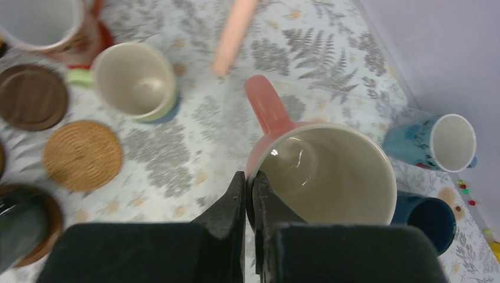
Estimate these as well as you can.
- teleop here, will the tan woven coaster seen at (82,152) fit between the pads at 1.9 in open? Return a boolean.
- False
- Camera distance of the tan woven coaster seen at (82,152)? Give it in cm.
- 34.9 cm, roughly.
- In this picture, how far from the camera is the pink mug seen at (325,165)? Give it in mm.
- Depth: 182 mm.
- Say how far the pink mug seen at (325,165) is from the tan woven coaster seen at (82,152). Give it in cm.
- About 33.3 cm, straight-line.
